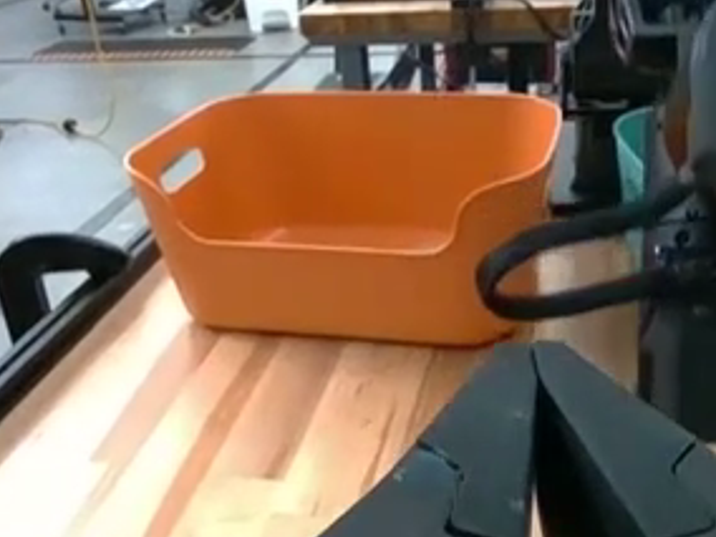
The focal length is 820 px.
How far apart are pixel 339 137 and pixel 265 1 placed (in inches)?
193.51

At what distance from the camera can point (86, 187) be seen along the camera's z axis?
11.306ft

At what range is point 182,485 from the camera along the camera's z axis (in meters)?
0.446

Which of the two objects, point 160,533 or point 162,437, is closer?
point 160,533

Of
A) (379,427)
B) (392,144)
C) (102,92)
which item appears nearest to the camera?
(379,427)

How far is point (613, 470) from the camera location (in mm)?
68

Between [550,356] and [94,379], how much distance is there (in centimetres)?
48.8

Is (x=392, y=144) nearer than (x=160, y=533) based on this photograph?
No

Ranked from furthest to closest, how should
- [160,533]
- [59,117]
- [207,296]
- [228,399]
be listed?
[59,117], [207,296], [228,399], [160,533]

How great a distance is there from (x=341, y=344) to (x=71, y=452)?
0.172 meters

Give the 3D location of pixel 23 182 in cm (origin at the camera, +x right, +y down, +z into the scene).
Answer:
(-137.3, -36.1, 357.5)

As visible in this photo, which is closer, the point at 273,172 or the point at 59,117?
the point at 273,172

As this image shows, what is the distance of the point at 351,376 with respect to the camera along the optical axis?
0.515m

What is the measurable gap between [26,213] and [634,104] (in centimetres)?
300.9

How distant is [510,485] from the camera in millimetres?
66

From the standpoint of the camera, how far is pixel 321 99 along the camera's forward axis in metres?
0.645

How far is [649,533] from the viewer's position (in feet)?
0.194

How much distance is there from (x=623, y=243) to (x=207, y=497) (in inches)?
15.02

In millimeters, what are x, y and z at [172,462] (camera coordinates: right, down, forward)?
(-99, 105, 464)

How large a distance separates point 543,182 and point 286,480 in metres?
0.225

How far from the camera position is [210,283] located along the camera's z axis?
0.551 meters

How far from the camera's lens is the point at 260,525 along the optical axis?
0.412 m

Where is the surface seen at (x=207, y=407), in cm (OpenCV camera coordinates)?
(-8.7, 8.2, 50.5)
